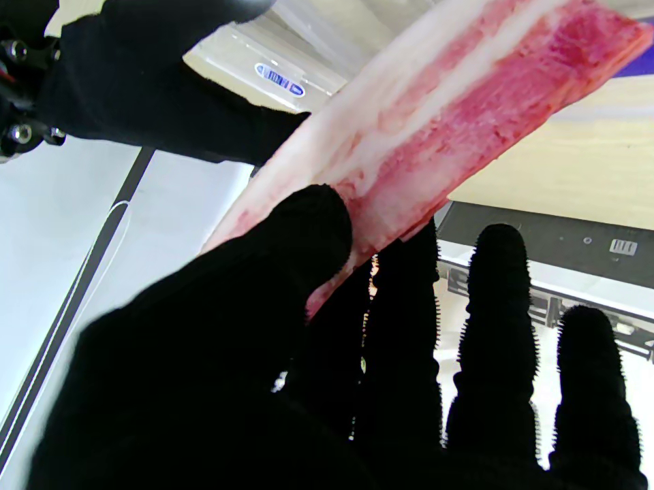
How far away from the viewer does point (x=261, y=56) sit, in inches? 14.0 inches.
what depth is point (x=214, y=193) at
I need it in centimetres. Estimated at 126.6 centimetres.
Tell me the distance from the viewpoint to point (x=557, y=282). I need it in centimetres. Estimated at 44.5 centimetres.
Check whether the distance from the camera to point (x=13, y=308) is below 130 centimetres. yes
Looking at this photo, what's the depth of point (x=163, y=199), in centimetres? 117.6 centimetres.
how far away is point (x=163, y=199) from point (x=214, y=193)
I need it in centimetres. Around 15.7 centimetres, point to point.
